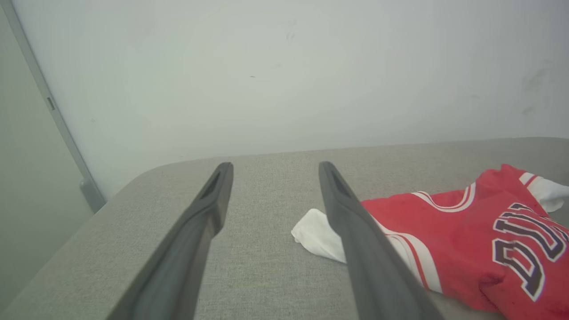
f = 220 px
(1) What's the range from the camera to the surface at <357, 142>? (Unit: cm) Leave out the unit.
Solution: 68.8
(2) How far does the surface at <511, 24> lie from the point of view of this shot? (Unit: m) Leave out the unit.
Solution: 0.539
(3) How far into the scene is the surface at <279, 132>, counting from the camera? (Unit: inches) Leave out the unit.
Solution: 26.5
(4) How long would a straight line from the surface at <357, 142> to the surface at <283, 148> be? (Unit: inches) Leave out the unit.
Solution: 9.2
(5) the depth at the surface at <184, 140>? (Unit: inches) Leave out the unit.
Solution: 26.9
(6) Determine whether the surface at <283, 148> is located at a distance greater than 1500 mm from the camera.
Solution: no
